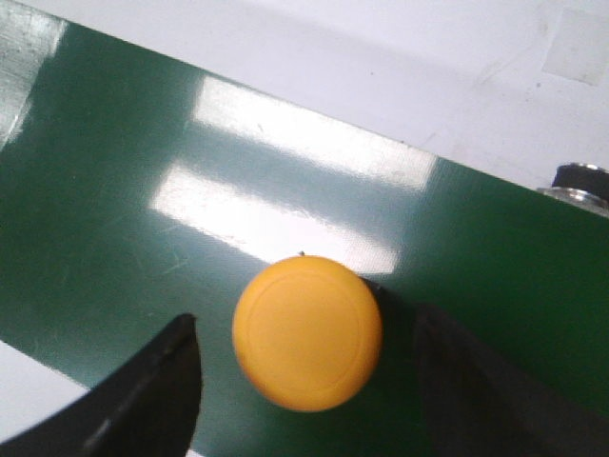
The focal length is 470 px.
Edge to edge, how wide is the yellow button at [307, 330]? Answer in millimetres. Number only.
41
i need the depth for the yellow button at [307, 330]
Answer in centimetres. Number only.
12.7
